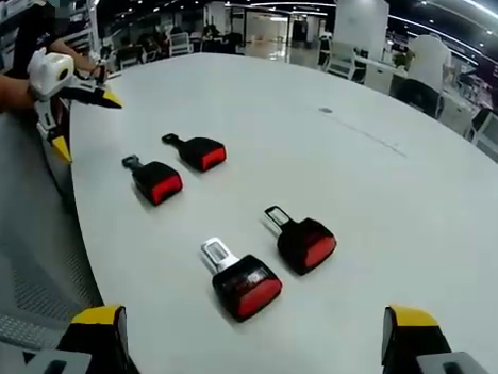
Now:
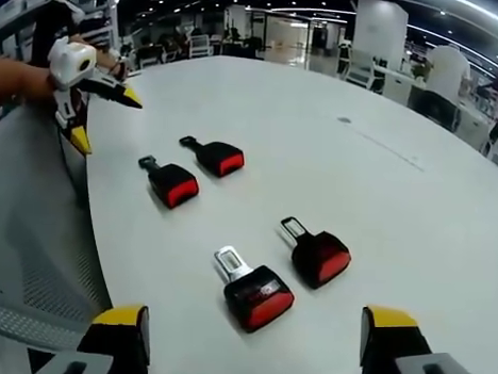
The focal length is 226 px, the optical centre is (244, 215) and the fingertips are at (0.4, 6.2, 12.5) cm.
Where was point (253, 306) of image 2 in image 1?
[241, 295]
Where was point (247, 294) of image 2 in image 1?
[234, 284]
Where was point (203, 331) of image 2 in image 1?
[194, 323]
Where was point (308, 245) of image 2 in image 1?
[292, 232]
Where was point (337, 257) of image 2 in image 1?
[323, 242]
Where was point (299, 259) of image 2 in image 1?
[285, 246]
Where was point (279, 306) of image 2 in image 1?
[267, 294]
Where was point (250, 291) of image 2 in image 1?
[237, 280]
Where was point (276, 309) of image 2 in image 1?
[264, 297]
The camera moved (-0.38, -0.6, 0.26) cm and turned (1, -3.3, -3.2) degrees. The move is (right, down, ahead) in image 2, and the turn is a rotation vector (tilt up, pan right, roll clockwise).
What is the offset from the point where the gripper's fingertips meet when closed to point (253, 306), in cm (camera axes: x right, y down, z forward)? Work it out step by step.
Match in image 1: (241, 295)
Lens distortion: small
Without the rotation = (241, 295) rotated by (-1, 3.3, 3.2) degrees = (249, 300)
Disparity in y = 300 − 306 = -6 px, too small to triangulate
Depth by eye ≈ 18.5 cm
Right of the camera ≈ 0.8 cm
Down from the camera ≈ 7.9 cm
From the fingertips = (right, down, depth) − fingertips = (0.8, 7.9, 18.5) − (0.4, 6.2, 12.5) = (0.4, 1.7, 6.0) cm
Is that point where the fingertips would close? no
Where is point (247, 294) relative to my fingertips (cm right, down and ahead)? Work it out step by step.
Match in image 1: (234, 284)
Lens distortion: small
Without the rotation = (234, 284) rotated by (-1, 3.3, 3.2) degrees = (243, 288)
Disparity in y = 288 − 294 = -6 px, too small to triangulate
Depth by eye ≈ 19.2 cm
Right of the camera ≈ 0.2 cm
Down from the camera ≈ 7.0 cm
From the fingertips = (right, down, depth) − fingertips = (0.2, 7.0, 19.2) − (0.4, 6.2, 12.5) = (-0.2, 0.8, 6.7) cm
Is that point where the fingertips would close? no
